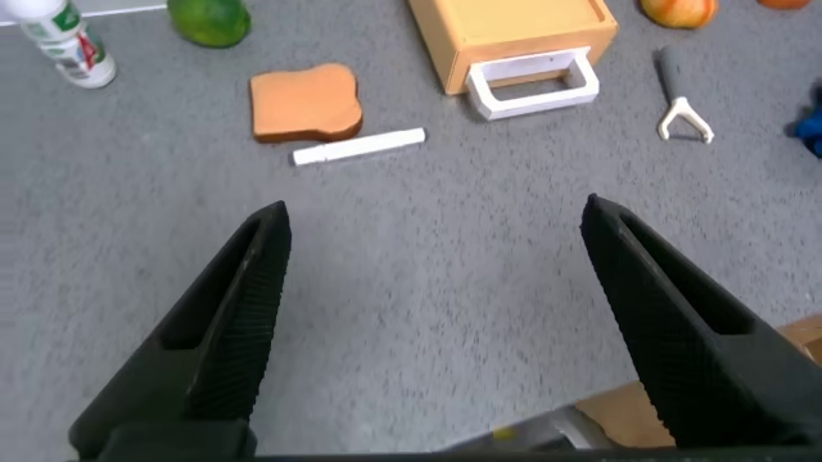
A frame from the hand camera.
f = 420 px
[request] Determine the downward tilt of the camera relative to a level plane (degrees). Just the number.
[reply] 67
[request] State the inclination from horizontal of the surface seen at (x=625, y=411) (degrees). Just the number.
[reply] 10
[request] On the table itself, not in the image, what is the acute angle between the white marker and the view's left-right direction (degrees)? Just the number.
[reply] 17
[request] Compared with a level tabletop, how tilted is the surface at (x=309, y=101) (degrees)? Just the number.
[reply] 1
